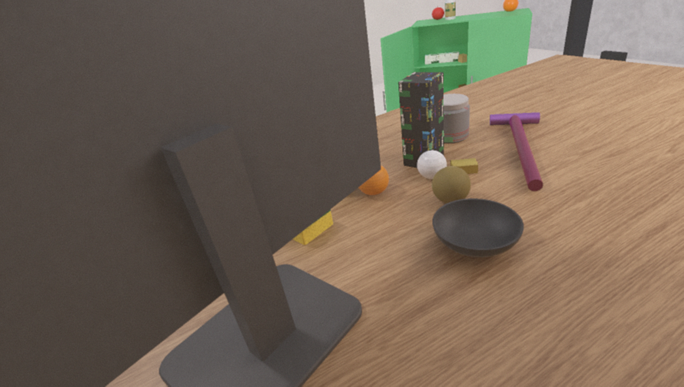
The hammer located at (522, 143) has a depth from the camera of 76 centimeters.
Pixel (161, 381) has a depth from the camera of 44 centimeters.
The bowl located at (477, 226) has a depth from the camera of 59 centimeters.
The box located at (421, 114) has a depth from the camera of 72 centimeters.
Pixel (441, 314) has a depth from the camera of 46 centimeters.
